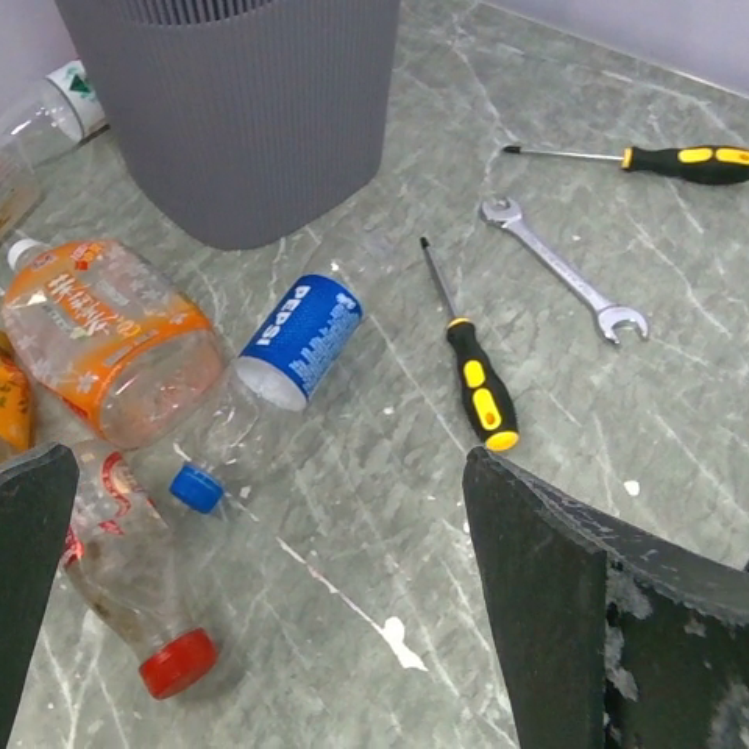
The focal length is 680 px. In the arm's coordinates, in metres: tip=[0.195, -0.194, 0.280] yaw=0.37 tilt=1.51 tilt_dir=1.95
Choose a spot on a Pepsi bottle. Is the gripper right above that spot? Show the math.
Pepsi bottle: pixel (300, 334)
Where the gripper would land: (316, 696)
Gap right in the image ≈ -0.007 m
Gap up in the image ≈ 0.204 m
Image right, in the arm's axes = (cos(yaw), sin(yaw)) = (cos(0.37), sin(0.37)) = (0.932, 0.362)
Image up, in the arm's axes = (-sin(yaw), cos(yaw)) = (-0.362, 0.932)
Move = gap right * image right + gap up * image up = -0.007 * (0.932, 0.362) + 0.204 * (-0.362, 0.932) = (-0.080, 0.188) m
Goal = tip + move = (0.195, -0.194) + (-0.080, 0.188) = (0.115, -0.006) m
Distance to move = sqrt((-0.080)^2 + 0.188^2) = 0.204 m
Lined up (within 0.02 m)? 0.204 >= 0.02, so no
